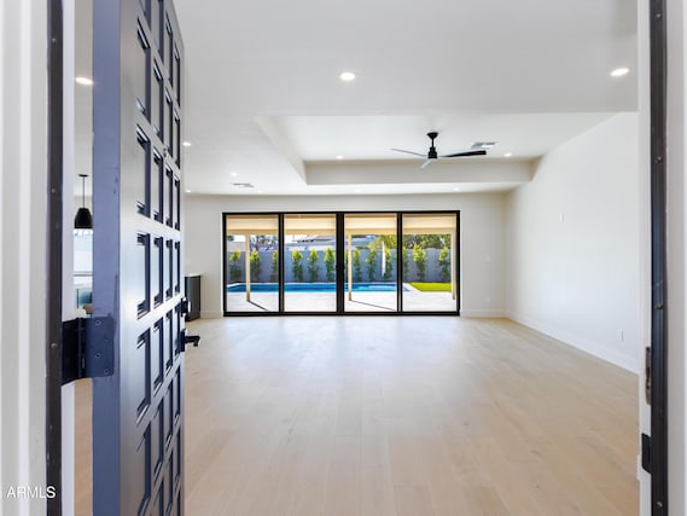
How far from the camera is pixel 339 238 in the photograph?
8568 millimetres

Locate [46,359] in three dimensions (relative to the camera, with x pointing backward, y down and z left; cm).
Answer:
(-61, 15, 43)

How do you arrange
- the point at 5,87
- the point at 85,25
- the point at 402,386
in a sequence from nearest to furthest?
the point at 5,87
the point at 85,25
the point at 402,386

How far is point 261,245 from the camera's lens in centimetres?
881

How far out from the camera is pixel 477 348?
5.42 metres

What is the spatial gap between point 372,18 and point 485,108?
1.77 meters

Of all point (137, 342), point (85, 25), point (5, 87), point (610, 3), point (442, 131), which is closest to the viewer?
point (5, 87)

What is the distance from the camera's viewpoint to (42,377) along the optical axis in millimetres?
594

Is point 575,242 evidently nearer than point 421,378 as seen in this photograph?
No

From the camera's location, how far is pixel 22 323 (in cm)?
55

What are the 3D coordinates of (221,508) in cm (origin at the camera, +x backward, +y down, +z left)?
(-204, 123, 60)

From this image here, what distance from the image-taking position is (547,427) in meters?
2.90

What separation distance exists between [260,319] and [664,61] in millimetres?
7959

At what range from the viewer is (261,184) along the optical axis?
7141 mm

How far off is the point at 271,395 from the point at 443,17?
125 inches

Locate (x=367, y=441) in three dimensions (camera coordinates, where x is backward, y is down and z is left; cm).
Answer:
(-271, 121, -16)

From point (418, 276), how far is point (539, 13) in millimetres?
6492

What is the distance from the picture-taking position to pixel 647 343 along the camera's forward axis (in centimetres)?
74

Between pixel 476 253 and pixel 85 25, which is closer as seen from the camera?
pixel 85 25

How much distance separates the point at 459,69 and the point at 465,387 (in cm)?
273

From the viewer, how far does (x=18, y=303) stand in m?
0.55

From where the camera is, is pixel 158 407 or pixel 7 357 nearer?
pixel 7 357

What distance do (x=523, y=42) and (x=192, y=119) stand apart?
2.96 meters
